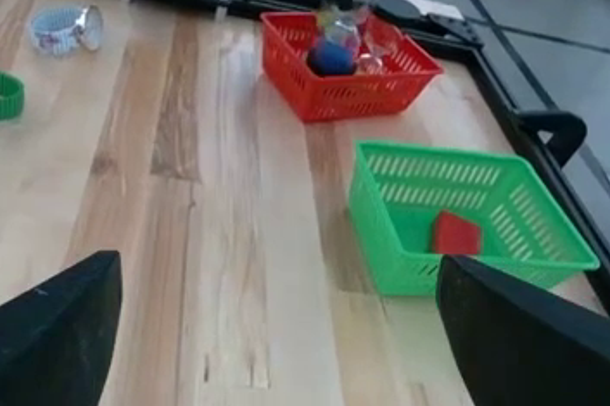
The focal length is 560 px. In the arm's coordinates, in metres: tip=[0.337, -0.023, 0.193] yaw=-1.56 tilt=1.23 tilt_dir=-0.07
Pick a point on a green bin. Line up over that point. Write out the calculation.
Green bin: pixel (413, 180)
Spot straight below the gripper: below the picture
Offset right in the picture: about 0.179 m
Offset up in the picture: about 0.269 m
Picture right, in the arm's axes = (cos(yaw), sin(yaw)) = (cos(-1.56), sin(-1.56)) = (0.011, -1.000)
Picture up, in the arm's axes = (-sin(yaw), cos(yaw)) = (1.000, 0.011)
Move = offset right * picture right + offset up * picture up = 0.179 * (0.011, -1.000) + 0.269 * (1.000, 0.011) = (0.271, -0.176) m
Goal = tip + move = (0.337, -0.023) + (0.271, -0.176) = (0.608, -0.199) m
Length of the move = sqrt(0.271^2 + (-0.176)^2) = 0.323 m
Lined up before the move (within 0.02 m)? 0.323 >= 0.02, so no
